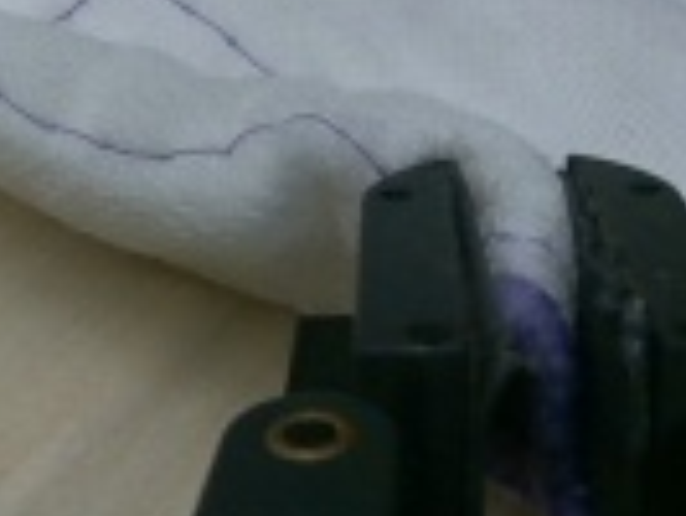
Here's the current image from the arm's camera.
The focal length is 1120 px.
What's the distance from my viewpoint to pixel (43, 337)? ~12.3 centimetres
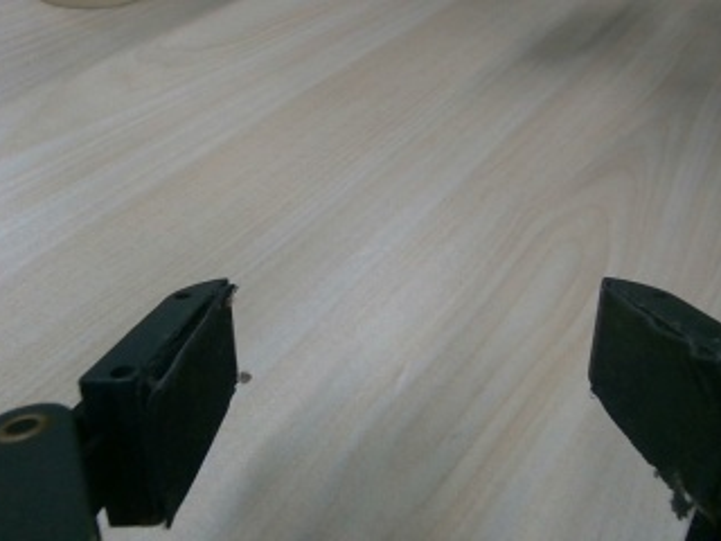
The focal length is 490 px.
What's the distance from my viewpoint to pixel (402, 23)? ~25.4 centimetres
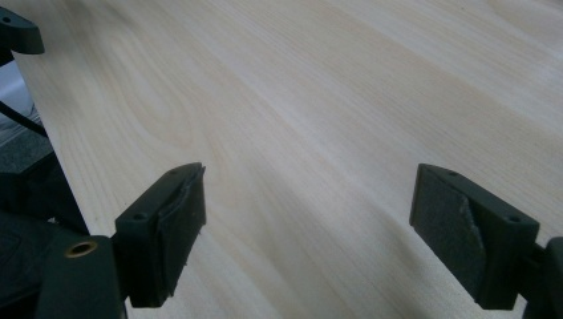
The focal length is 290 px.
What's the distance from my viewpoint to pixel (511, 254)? ~6.1 centimetres
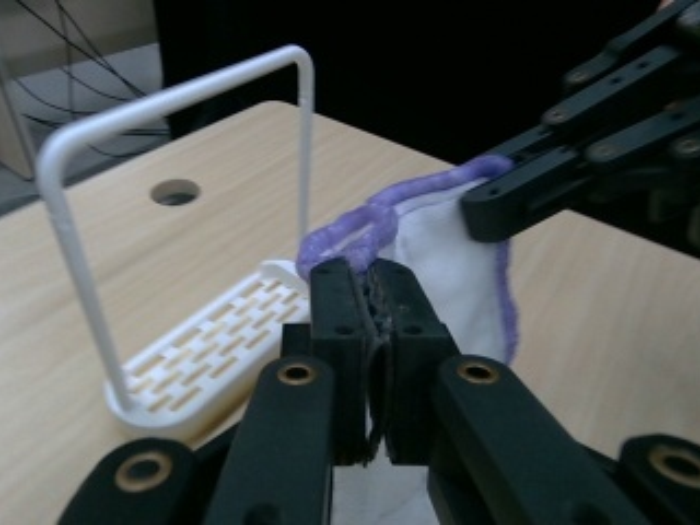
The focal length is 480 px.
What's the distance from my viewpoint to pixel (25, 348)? ~31.0 centimetres
